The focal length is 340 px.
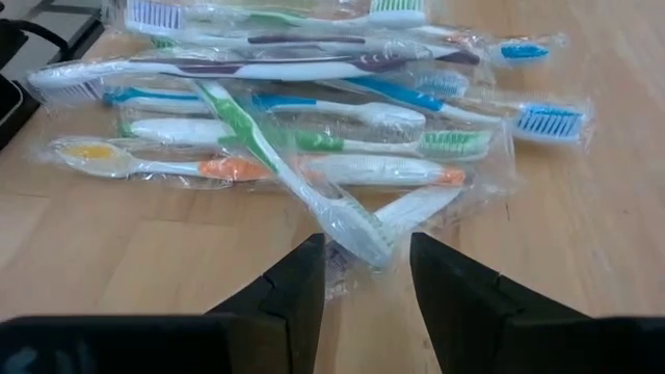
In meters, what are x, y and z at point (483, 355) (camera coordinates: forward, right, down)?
(0.063, 0.028, 0.032)

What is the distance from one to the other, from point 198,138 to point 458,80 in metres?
0.14

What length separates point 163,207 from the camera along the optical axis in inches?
5.96

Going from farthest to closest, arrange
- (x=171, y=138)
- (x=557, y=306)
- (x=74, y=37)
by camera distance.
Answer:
1. (x=74, y=37)
2. (x=171, y=138)
3. (x=557, y=306)

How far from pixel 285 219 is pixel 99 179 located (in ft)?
0.31

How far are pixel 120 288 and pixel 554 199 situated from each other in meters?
0.19

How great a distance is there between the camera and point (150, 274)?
13.4cm

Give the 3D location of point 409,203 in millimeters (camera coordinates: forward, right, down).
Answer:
(141, 32, 6)

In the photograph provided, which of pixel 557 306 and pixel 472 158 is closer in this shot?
pixel 557 306

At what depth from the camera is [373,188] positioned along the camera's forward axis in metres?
0.15

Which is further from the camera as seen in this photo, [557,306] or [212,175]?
[212,175]

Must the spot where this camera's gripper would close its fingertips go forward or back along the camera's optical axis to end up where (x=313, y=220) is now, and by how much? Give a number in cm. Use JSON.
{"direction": "forward", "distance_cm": 3.8}

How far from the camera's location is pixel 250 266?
136 mm

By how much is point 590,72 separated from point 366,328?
0.664ft

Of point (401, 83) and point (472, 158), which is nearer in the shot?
point (472, 158)

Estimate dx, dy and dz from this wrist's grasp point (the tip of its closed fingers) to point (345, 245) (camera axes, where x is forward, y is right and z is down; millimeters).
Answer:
(13, -6, 3)

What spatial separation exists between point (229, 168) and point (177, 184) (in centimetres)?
2.6

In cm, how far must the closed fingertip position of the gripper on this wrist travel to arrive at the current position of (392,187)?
4.4

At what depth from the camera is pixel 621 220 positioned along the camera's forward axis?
145mm

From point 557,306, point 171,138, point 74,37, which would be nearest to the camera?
point 557,306

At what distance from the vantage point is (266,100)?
0.545 feet

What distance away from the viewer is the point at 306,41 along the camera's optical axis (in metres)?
0.17

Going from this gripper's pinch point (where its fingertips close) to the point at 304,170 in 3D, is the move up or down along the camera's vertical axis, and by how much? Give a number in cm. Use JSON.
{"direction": "up", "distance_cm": 2.6}

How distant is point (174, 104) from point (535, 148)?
18.8cm

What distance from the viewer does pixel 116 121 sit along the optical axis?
18.1cm

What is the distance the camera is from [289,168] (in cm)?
13.5

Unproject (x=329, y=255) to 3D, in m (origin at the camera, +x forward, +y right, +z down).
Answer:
(0.131, -0.002, 0.026)
